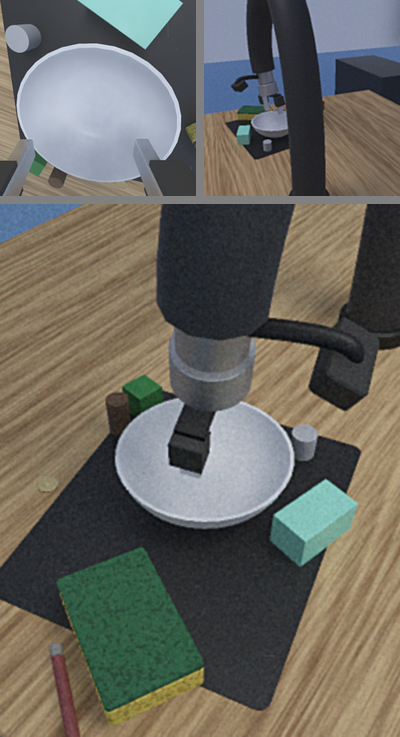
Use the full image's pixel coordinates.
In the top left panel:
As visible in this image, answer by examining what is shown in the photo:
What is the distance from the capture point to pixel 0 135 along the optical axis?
0.249 metres

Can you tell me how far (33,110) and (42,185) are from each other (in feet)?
0.644

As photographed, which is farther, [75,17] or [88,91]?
[88,91]

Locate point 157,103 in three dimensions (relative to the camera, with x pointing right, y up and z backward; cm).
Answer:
(5.7, -0.5, -15.8)

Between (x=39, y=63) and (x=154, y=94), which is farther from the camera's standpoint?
(x=154, y=94)

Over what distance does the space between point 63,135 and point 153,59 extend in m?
0.140

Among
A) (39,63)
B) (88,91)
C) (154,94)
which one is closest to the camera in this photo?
(39,63)

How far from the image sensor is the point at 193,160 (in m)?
0.213

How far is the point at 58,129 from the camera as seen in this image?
0.662ft

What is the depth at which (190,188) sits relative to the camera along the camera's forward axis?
3.25 inches

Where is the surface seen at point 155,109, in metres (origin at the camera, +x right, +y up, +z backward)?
(0.057, -0.012, -0.164)

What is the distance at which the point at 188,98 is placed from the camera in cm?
17.7

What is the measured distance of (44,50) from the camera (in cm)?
17.5

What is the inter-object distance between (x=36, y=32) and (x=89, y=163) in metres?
0.165

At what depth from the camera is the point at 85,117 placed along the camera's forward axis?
20.3 cm

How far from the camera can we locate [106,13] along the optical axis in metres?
0.120

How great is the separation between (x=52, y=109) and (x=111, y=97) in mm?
74
